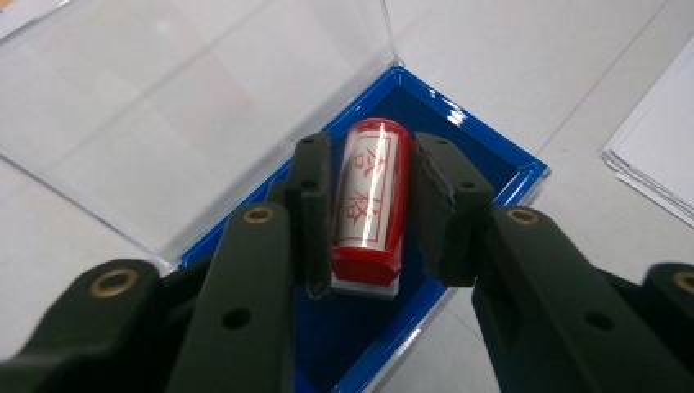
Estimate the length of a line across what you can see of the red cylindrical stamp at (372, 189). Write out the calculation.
Real span ≈ 5.0 cm
Opposite edges: (363, 282), (379, 119)
Span in pixels = √((379 − 363)² + (282 − 119)²) = 164 px
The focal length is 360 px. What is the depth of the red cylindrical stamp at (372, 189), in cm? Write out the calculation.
Depth = focal length × real span / span in pixels = 360 × 5.0 / 164 = 11.0 cm
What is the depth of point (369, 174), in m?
0.103
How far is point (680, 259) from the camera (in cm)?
14.3
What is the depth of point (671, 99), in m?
0.170
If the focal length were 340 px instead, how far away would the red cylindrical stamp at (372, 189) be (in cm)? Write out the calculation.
Depth = focal length × real span / span in pixels = 340 × 5.0 / 164 = 10.4 cm
